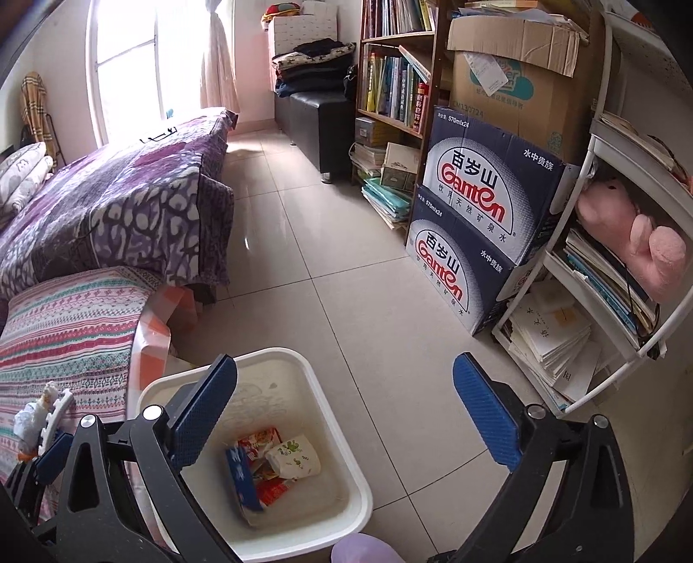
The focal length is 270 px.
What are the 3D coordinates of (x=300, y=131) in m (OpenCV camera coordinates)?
(-0.249, -0.820, 1.263)

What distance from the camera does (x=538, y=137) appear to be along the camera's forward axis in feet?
1.10

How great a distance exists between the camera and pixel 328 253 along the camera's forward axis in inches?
32.87

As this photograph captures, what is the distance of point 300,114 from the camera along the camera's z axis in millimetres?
1162

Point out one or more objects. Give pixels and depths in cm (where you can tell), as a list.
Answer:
- bookshelf (389, 86): 75.4 cm
- white rack (593, 299)

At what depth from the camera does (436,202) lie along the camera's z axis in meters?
0.64

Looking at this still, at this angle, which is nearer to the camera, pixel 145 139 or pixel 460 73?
pixel 460 73

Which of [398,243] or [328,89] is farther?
[328,89]

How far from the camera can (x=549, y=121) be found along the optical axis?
295 millimetres

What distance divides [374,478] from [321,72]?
1.90 m

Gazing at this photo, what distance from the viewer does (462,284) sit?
618 mm

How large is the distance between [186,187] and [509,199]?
64.7 cm

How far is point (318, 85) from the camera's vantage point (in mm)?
1293

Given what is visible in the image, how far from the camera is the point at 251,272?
2.492 ft

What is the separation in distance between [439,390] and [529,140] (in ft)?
1.79

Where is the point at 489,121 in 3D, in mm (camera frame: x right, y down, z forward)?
(300, -340, 426)

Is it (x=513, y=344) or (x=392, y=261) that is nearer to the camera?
(x=513, y=344)

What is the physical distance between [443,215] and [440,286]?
0.20m
